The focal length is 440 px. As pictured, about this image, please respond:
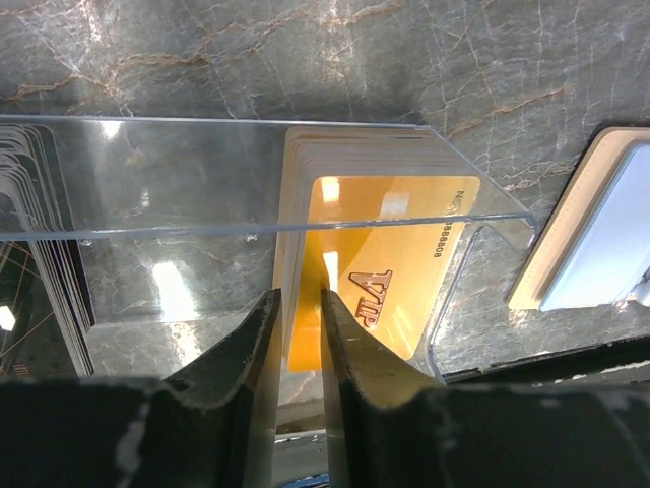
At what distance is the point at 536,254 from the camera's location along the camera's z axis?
0.220 meters

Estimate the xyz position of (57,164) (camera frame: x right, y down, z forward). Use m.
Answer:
(-0.086, -0.025, 0.136)

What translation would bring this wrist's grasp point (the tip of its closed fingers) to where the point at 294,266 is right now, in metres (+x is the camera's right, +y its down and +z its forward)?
(-0.002, -0.012, -0.005)

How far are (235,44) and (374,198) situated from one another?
0.063 m

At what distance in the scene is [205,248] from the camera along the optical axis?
0.568ft

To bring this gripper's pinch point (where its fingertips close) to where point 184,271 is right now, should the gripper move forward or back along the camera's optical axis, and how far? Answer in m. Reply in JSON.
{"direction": "forward", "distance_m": 0.029}

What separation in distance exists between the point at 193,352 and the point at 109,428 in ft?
0.616

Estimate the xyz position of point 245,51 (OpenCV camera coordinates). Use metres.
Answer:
(-0.025, -0.059, 0.133)

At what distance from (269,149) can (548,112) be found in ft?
0.361

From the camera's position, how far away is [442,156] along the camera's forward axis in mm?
146

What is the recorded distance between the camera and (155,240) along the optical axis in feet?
0.542

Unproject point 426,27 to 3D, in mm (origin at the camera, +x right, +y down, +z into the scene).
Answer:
(32, -69, 143)

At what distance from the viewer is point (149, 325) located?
191 millimetres

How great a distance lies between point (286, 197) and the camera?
0.150 meters

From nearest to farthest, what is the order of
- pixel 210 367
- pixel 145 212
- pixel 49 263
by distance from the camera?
pixel 210 367, pixel 49 263, pixel 145 212

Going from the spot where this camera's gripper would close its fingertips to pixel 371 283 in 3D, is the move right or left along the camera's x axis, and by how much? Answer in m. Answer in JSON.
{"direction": "right", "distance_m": 0.024}

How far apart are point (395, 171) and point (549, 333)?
20.0cm

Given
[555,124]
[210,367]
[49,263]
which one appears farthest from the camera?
[555,124]

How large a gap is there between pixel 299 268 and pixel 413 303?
49 millimetres

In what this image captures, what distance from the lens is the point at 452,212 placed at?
142 millimetres

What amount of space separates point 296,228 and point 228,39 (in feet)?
0.197

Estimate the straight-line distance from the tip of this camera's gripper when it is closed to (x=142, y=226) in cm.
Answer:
6.6

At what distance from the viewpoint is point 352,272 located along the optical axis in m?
0.147

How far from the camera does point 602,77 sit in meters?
0.171

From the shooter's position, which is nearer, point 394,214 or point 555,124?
point 394,214
